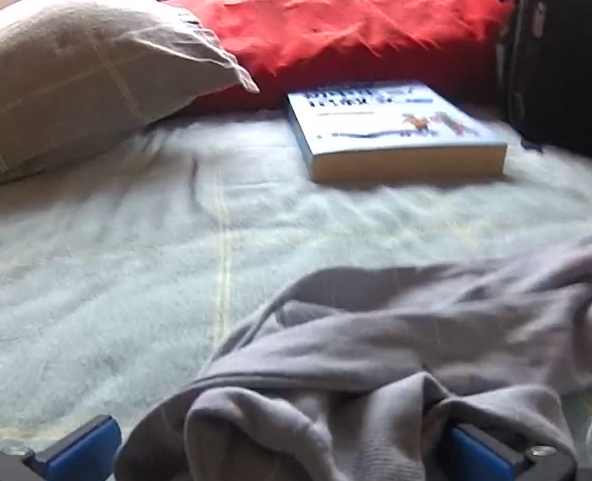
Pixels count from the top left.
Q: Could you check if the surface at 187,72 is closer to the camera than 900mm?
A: Yes
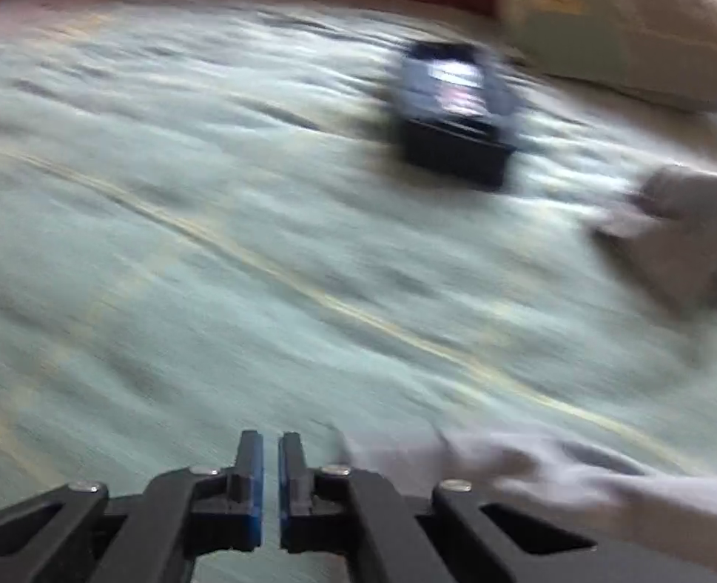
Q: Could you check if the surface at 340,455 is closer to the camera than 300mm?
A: Yes
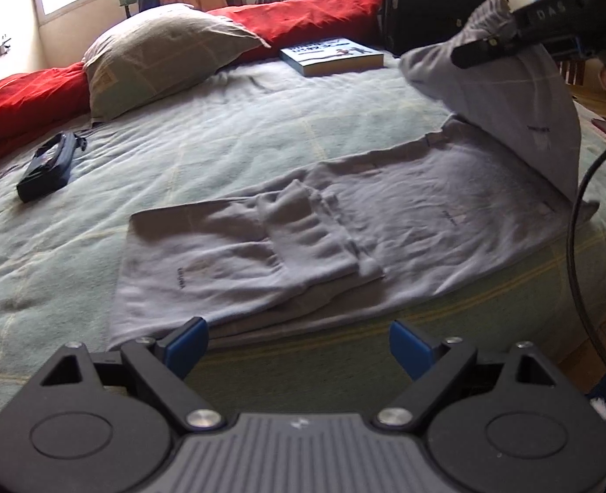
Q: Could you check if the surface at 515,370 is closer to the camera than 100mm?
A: Yes
